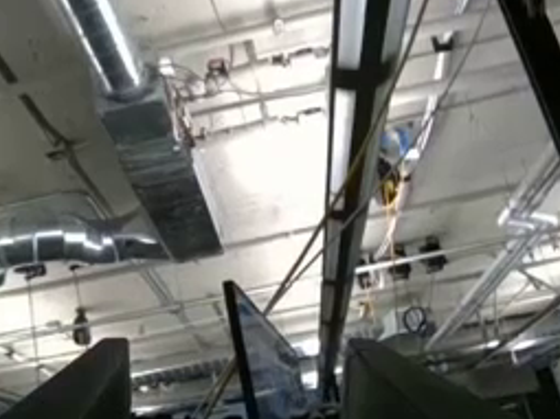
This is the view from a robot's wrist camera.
The surface at (x=157, y=349) and the surface at (x=236, y=130) differ in depth, and the closer of them is the surface at (x=236, y=130).
In camera coordinates, the surface at (x=34, y=415) has a depth of 7 cm.
The surface at (x=236, y=130) and the surface at (x=471, y=336) are 293 cm apart.
The depth of the surface at (x=262, y=257) is 461 cm.
The surface at (x=157, y=349) and the surface at (x=128, y=84) are 309 cm apart.
From where the picture was taken, the surface at (x=486, y=332) is about 534 cm away.
